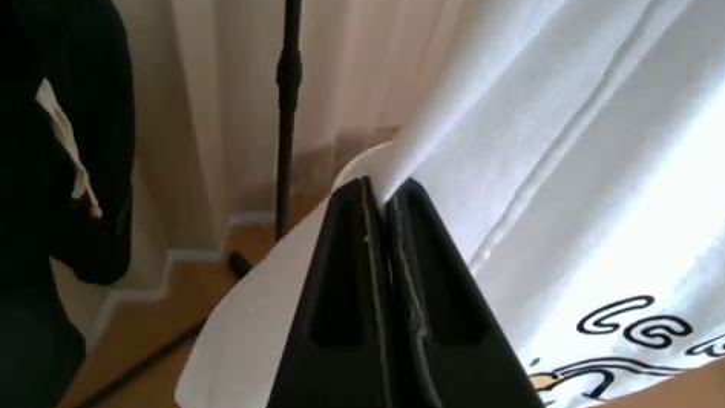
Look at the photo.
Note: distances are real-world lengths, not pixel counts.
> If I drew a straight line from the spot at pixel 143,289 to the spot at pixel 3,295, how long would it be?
0.842 m
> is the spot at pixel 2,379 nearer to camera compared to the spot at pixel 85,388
yes
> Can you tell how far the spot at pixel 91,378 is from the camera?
1.084 m
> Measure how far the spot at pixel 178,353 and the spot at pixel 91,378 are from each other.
0.195 m
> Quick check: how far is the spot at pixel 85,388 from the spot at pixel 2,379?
0.754 m
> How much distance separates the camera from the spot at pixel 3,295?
0.406 m
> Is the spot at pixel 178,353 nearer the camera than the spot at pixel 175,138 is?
no
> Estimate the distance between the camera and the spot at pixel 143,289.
1.203 m
